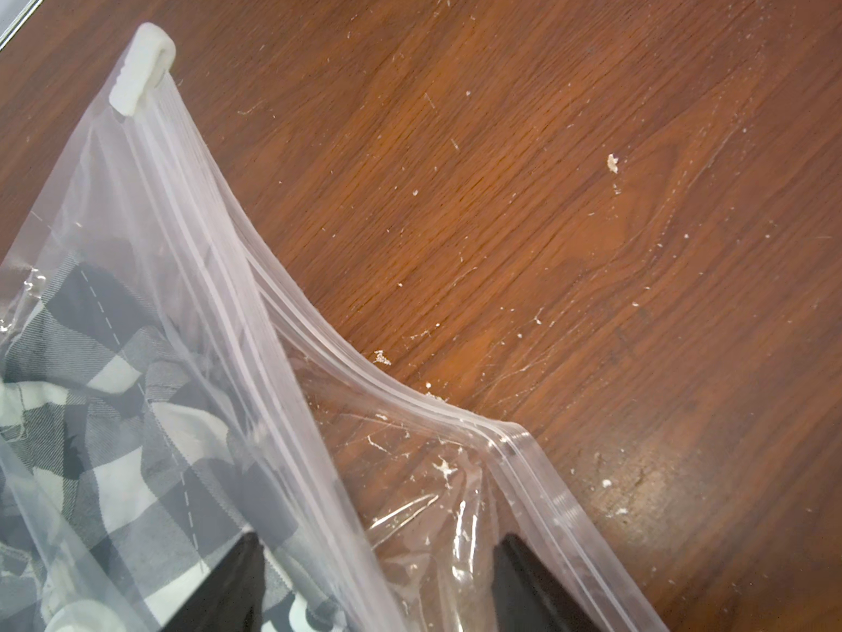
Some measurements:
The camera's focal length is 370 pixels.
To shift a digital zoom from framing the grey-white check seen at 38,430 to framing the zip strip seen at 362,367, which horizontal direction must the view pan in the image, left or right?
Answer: right
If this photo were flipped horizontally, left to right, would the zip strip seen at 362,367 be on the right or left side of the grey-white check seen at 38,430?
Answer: left
